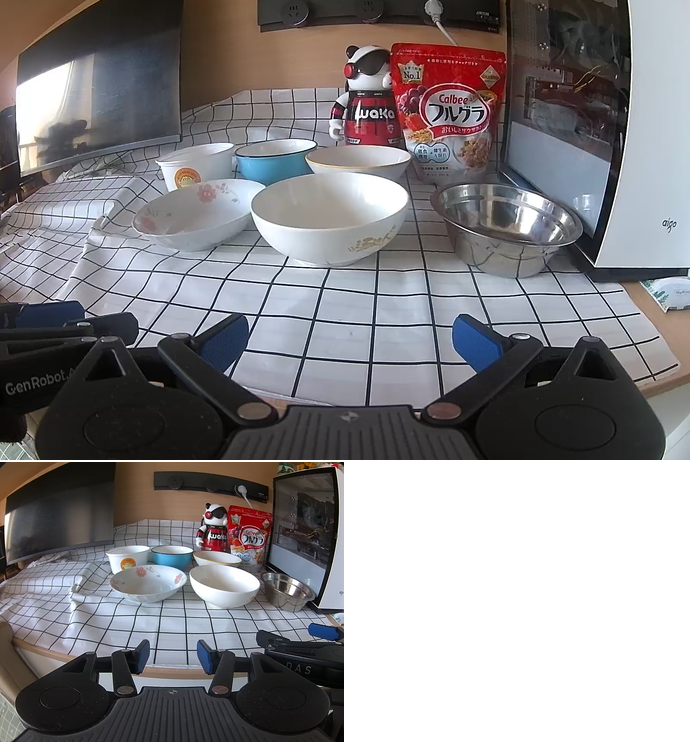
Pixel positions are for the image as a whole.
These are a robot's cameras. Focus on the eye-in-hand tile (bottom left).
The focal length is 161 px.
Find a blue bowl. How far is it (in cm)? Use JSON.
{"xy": [172, 555], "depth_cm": 45.8}
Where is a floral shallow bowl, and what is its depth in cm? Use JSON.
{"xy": [148, 585], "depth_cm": 43.2}
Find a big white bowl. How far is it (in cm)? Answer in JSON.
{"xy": [224, 585], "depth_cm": 40.8}
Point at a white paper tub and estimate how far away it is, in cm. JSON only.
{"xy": [128, 557], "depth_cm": 44.2}
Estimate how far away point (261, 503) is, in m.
0.538
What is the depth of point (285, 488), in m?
0.369
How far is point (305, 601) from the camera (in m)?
0.299
